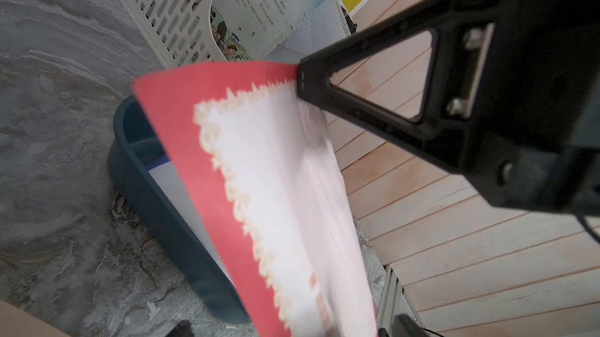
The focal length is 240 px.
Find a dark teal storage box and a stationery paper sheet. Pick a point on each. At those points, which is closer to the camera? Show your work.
Dark teal storage box: pixel (188, 255), depth ≈ 21.2 cm
Stationery paper sheet: pixel (246, 142), depth ≈ 6.5 cm
Comparison: 6.5 < 21.2
Answer: stationery paper sheet
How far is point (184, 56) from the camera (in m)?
0.324
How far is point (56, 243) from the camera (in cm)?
18.2
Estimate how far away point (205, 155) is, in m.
0.054
